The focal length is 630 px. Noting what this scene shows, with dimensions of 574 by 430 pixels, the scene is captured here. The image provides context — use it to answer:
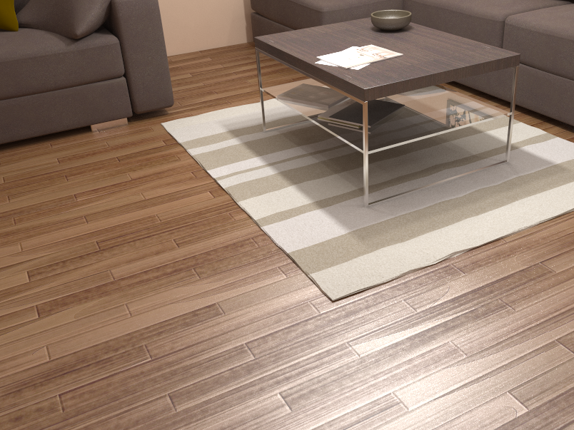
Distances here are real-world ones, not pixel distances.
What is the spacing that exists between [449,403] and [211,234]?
1.30 metres

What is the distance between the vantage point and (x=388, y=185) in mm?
2991

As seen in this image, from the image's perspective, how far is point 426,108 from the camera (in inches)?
123

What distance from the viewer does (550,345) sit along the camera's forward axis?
1977mm

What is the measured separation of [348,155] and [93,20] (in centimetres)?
164

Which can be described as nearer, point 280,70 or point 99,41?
point 99,41

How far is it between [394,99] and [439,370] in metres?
1.73

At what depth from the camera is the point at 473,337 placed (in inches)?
80.2

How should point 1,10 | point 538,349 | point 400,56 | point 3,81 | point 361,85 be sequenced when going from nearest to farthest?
point 538,349 → point 361,85 → point 400,56 → point 3,81 → point 1,10

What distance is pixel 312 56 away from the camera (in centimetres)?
302

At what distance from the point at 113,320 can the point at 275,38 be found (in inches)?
71.7

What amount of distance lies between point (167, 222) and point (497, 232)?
4.67 feet

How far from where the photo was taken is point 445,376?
1.90 m

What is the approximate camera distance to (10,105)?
3599mm

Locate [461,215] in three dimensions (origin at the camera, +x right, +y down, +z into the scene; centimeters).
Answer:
(75, 0, 270)

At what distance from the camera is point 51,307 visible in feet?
7.70

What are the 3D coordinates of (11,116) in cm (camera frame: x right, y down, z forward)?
(-155, -56, 363)

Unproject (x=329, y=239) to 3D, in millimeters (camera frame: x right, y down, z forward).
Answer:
(176, 100, 2609)

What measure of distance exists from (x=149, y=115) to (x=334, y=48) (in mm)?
1486

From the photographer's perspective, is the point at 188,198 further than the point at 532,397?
Yes

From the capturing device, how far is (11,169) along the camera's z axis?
11.4 ft

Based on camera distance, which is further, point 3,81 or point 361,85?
point 3,81

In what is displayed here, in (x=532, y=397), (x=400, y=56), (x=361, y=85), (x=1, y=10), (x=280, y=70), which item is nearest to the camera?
(x=532, y=397)
